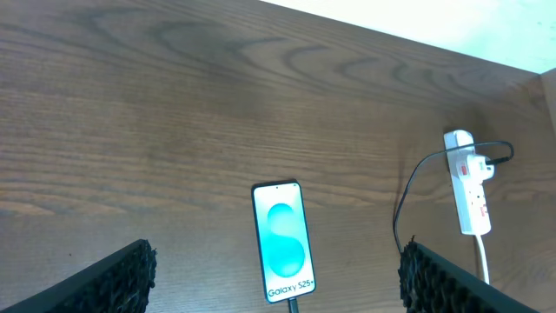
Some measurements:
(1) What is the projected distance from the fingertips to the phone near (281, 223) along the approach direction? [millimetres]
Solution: 249 millimetres
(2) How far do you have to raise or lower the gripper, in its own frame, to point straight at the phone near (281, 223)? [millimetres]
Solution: down by 189 millimetres
